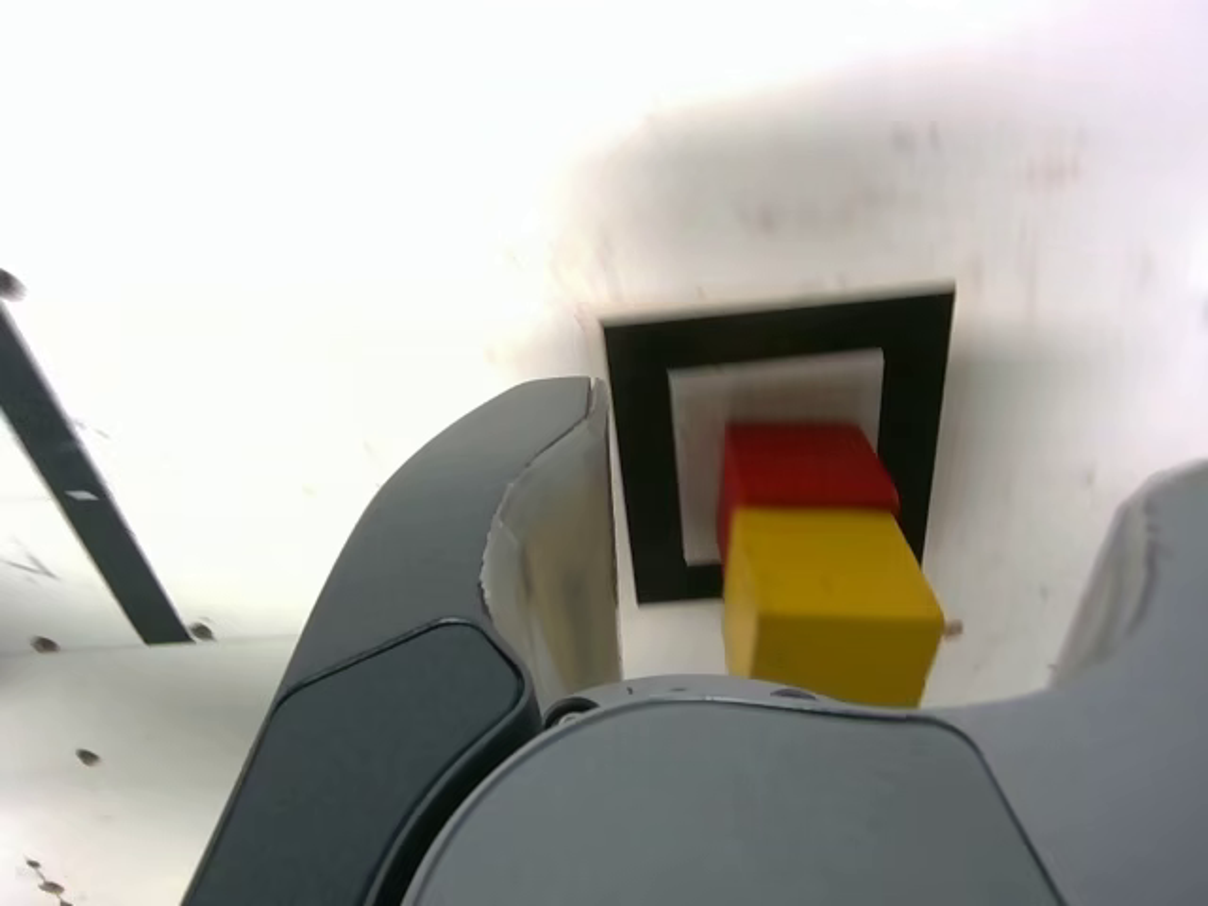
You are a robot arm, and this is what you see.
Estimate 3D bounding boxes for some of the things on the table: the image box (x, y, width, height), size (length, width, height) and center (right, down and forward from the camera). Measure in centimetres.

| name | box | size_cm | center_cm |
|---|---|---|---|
| red block | [717, 423, 181, 139] | [4.8, 1.9, 3.8] | [5.2, 0.4, 20.9] |

